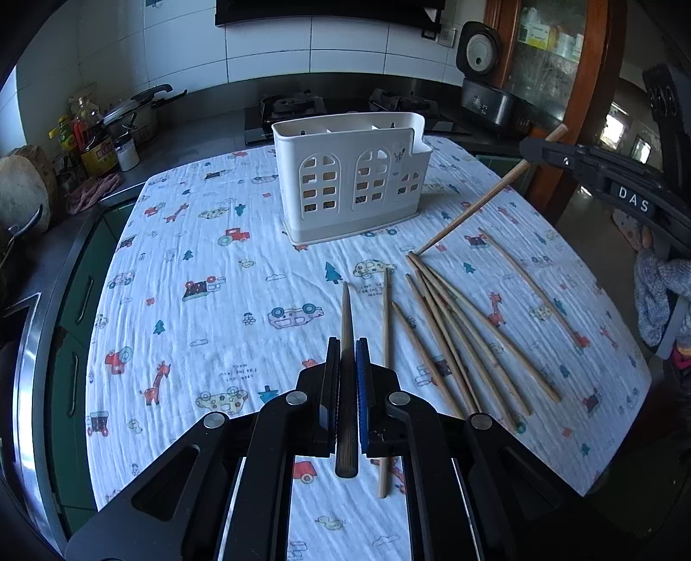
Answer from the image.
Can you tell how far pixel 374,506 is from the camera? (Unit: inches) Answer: 6.1 inches, roughly.
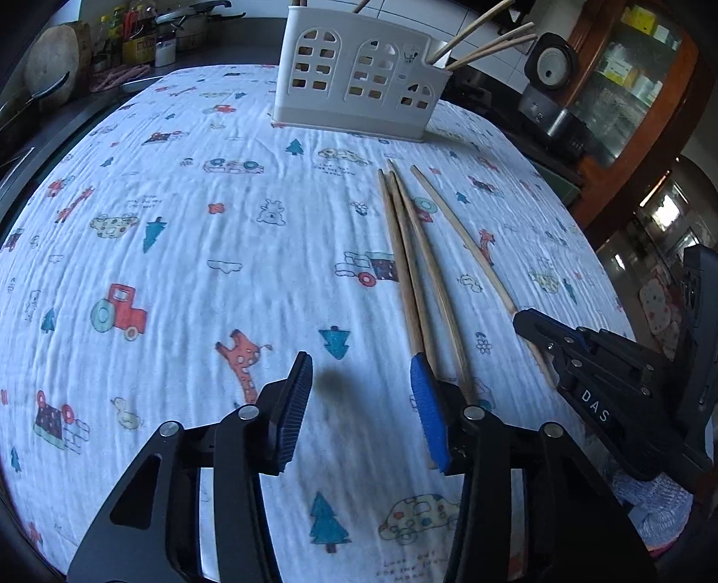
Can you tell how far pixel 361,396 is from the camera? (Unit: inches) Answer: 5.2 inches, roughly.
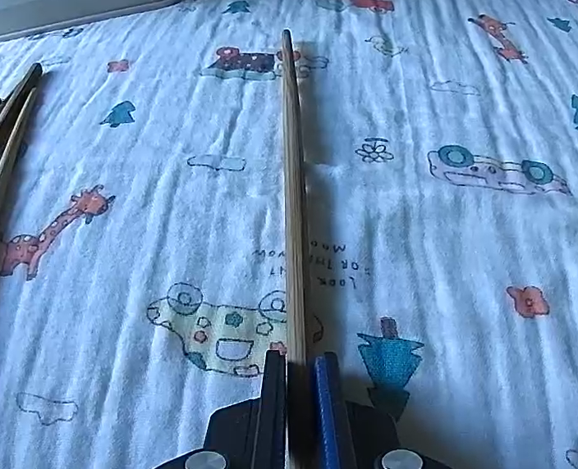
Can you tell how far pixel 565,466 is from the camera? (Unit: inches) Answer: 4.2 inches, roughly.
